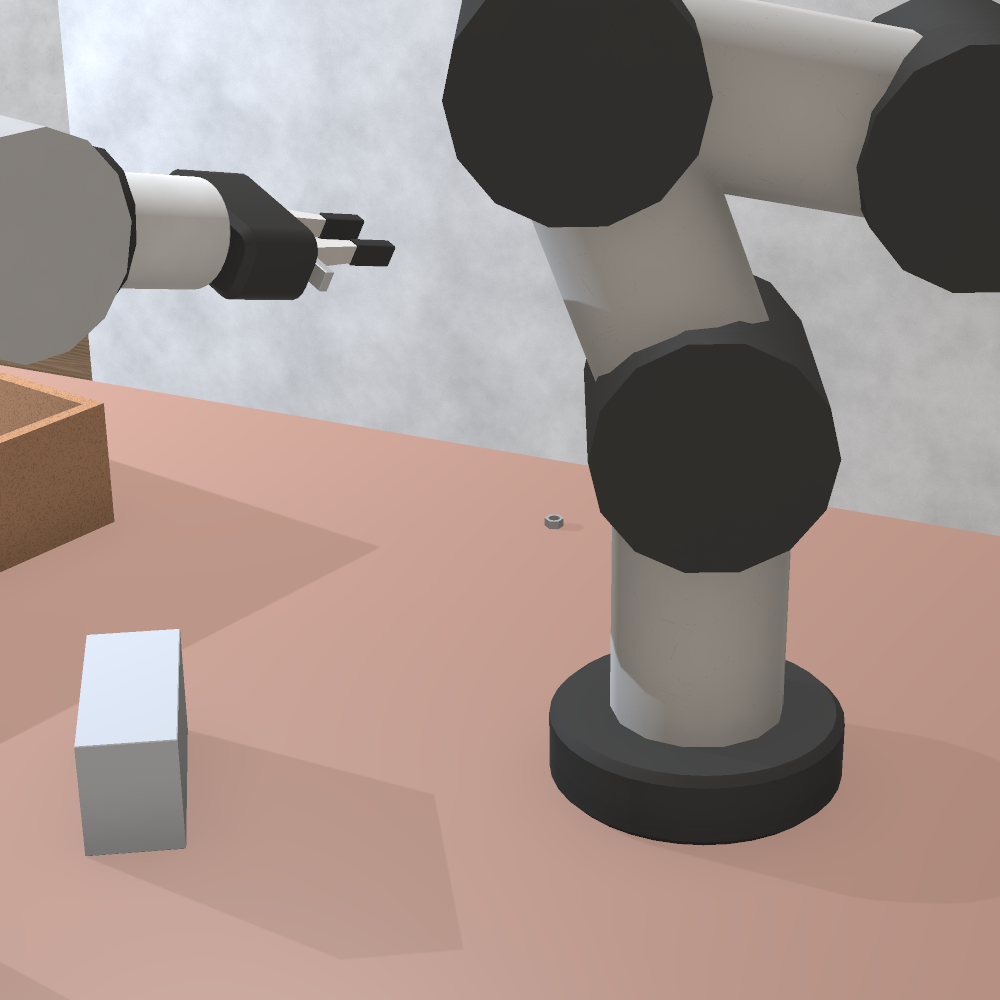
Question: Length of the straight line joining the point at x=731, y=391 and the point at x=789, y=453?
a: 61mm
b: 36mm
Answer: b

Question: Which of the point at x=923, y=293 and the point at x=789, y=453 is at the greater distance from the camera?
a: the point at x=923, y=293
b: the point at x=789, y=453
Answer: a

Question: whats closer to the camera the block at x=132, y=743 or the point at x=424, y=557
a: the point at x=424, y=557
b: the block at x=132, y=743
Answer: b

